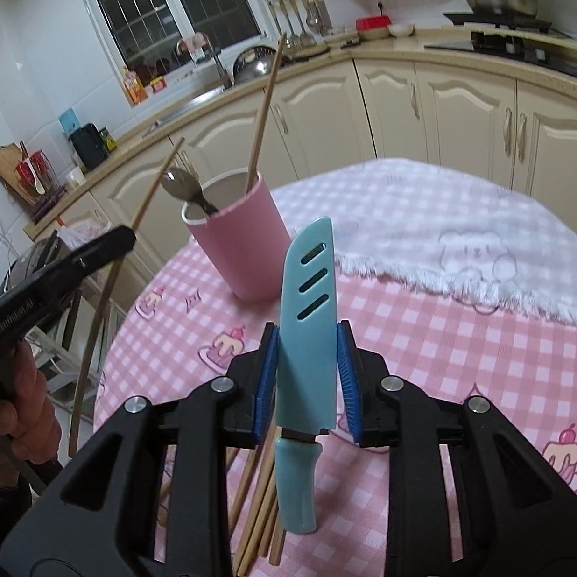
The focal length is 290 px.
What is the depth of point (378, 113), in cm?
116.0
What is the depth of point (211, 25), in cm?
122.5
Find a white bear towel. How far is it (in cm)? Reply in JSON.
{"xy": [469, 246], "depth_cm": 24.7}
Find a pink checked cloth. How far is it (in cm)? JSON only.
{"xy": [469, 367], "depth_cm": 17.7}
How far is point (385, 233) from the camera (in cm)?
29.6
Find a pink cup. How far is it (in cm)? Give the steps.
Pixel: (242, 250)
Endpoints: (211, 261), (280, 215)
Apparent span = sqrt((280 - 211)^2 + (261 - 215)^2) = 83 px
Real span: about 7.5 cm
Distance = focal length * real span / apparent span = 290 * 7.5 / 83 = 26.2 cm
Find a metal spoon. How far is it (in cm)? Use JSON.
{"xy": [182, 187], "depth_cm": 25.2}
